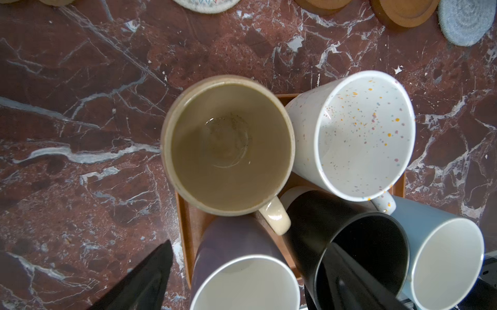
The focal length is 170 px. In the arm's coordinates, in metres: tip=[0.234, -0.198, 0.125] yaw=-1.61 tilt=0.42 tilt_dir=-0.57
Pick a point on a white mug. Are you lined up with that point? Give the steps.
White mug: at (352, 117)
Going straight down, the gripper lands at: (223, 189)
Gap right in the image ≈ 0.130 m
Gap up in the image ≈ 0.076 m
Image right, in the arm's axes = (cos(yaw), sin(yaw)) = (cos(-1.61), sin(-1.61)) = (-0.039, -0.999)
Image up, in the arm's axes = (-sin(yaw), cos(yaw)) = (0.999, -0.039)
Move = gap right * image right + gap up * image up = 0.130 * (-0.039, -0.999) + 0.076 * (0.999, -0.039) = (0.071, -0.133) m
New position = tip + move = (0.234, -0.198) + (0.071, -0.133) = (0.305, -0.331) m
Distance to move = sqrt(0.071^2 + (-0.133)^2) = 0.151 m
Lined up (within 0.02 m)? 0.151 >= 0.02, so no
